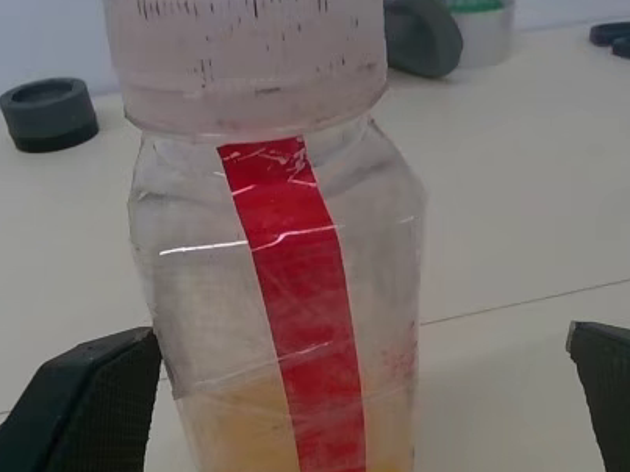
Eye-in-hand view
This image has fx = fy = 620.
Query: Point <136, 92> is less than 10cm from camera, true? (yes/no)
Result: yes
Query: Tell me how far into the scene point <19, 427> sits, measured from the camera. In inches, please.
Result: 2.6in
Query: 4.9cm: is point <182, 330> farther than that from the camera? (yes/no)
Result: yes
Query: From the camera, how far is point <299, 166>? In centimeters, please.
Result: 7.4cm
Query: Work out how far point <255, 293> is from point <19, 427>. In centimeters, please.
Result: 3.5cm
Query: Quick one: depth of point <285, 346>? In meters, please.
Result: 0.092m
